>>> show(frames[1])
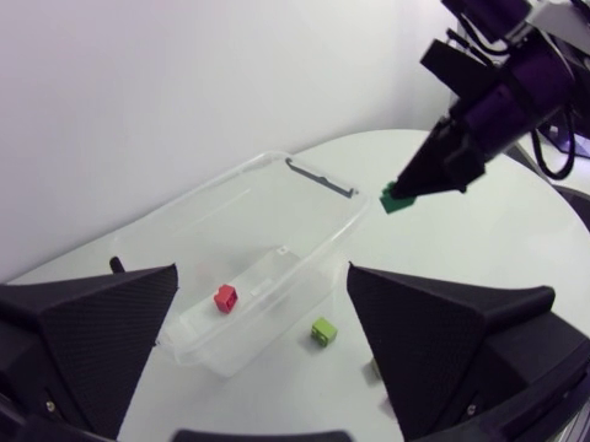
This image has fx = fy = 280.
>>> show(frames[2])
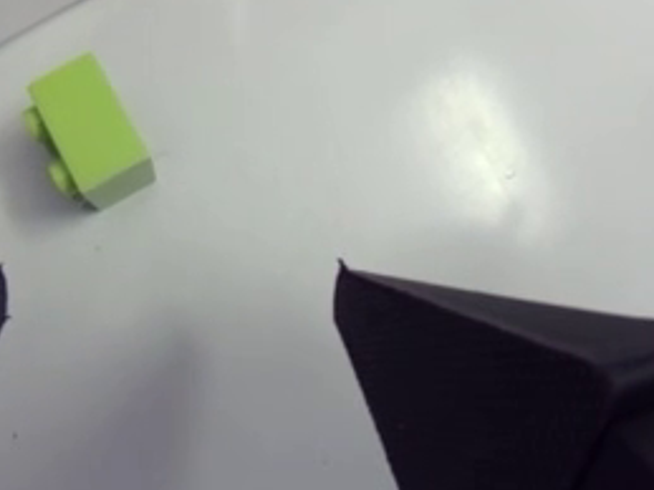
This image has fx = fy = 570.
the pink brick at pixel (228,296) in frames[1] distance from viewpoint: 0.40 m.
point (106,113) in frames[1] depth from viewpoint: 0.41 m.
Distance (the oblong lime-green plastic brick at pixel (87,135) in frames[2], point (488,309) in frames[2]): 0.10 m.
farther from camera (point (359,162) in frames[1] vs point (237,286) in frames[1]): Point (359,162) in frames[1].
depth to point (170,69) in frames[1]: 0.44 m.
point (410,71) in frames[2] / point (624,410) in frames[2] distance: 0.15 m.
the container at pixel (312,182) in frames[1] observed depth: 0.39 m.
